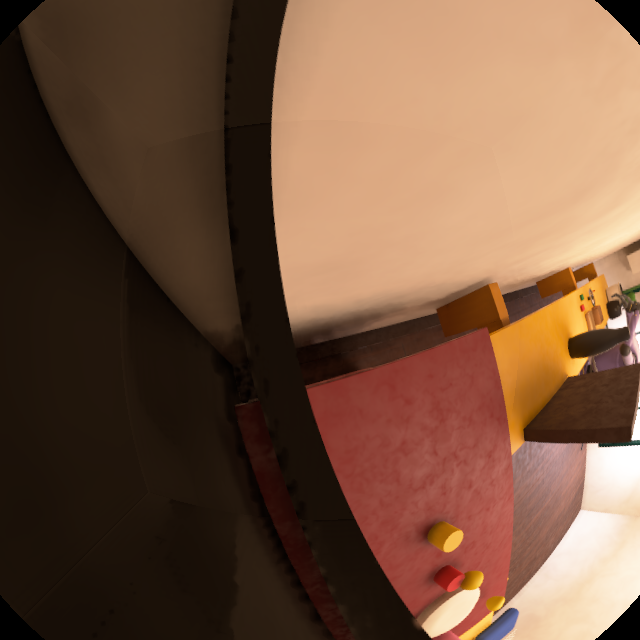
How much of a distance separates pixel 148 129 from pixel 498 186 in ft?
1.054

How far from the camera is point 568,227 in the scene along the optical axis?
391 mm

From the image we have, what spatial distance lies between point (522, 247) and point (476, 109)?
55.6 cm

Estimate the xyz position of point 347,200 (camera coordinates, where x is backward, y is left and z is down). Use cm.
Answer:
(-20.3, -2.4, -10.4)

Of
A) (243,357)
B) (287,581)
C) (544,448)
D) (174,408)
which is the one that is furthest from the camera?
(544,448)

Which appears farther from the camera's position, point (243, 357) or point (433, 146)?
point (243, 357)

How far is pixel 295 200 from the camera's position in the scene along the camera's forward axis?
0.611ft

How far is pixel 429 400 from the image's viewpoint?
1.739 feet

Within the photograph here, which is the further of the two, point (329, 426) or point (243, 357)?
point (243, 357)

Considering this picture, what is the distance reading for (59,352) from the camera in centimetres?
6.7

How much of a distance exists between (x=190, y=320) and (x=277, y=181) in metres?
0.319

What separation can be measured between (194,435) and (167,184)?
0.260m

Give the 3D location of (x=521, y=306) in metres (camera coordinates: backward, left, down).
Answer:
(-2.063, -2.094, -0.140)

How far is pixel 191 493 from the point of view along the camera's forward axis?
0.172 meters

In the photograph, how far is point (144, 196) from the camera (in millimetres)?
125

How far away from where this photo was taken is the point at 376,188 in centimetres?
19.4

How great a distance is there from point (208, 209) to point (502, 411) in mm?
833

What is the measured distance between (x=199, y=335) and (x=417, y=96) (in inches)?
19.72

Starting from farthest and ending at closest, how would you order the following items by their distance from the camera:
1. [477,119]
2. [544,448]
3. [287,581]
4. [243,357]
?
[544,448], [243,357], [287,581], [477,119]

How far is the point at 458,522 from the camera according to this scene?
0.466 meters

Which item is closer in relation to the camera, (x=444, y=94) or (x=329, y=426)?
(x=444, y=94)

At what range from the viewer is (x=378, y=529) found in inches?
16.59

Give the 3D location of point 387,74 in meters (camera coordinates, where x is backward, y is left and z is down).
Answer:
(-0.086, -0.036, -0.129)
